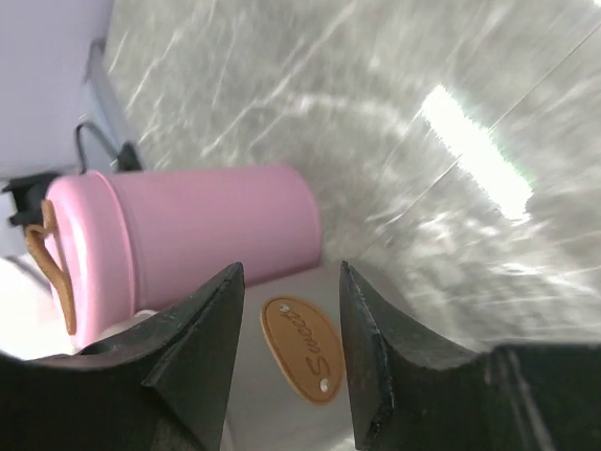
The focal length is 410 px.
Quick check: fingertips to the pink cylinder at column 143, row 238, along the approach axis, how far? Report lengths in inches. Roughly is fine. 2 inches
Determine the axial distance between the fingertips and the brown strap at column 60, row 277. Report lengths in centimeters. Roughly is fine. 4 centimeters
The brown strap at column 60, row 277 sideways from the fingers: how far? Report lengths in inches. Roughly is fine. left 5 inches
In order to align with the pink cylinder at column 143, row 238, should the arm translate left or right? left
